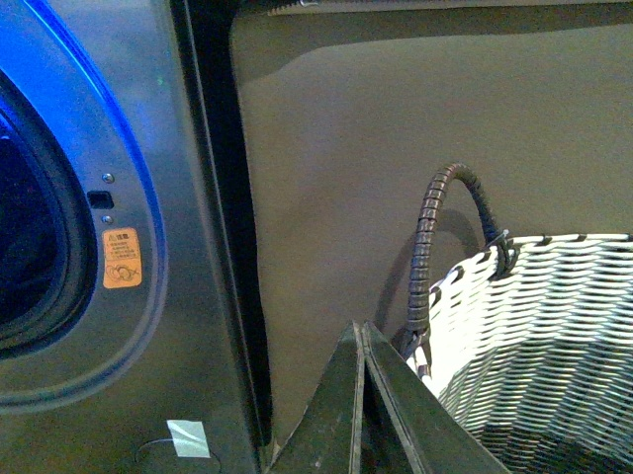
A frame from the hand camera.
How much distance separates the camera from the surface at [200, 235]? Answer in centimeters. 33.6 centimetres
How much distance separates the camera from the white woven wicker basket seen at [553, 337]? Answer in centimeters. 39.6 centimetres
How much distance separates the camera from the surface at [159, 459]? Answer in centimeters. 50.6 centimetres
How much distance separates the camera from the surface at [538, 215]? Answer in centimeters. 33.5 centimetres
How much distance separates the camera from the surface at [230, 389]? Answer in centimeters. 43.2 centimetres
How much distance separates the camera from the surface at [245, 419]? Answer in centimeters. 46.0 centimetres
